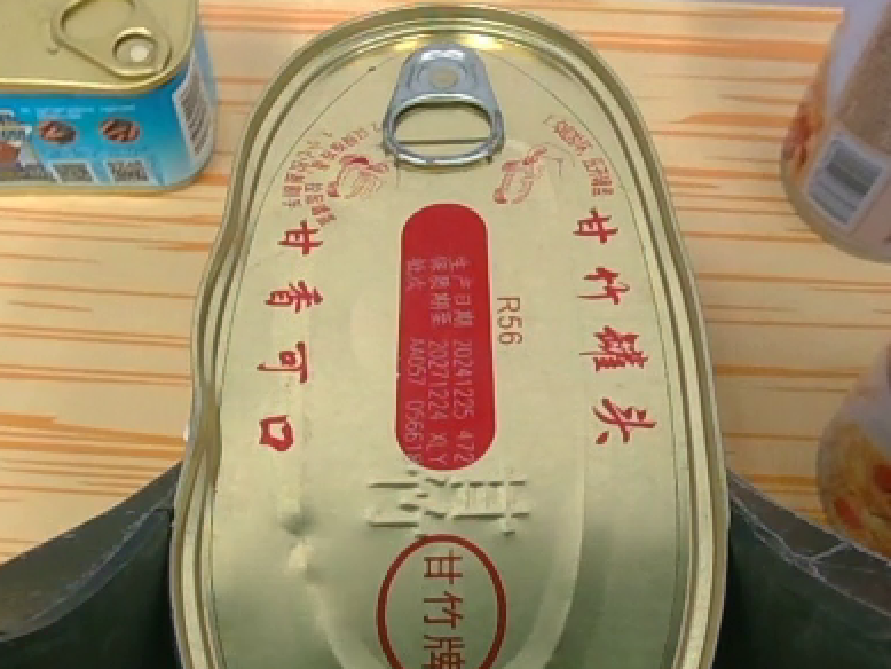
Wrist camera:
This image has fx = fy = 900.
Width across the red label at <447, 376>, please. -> 0.5 inches
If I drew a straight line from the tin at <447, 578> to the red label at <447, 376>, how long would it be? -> 1.1 inches
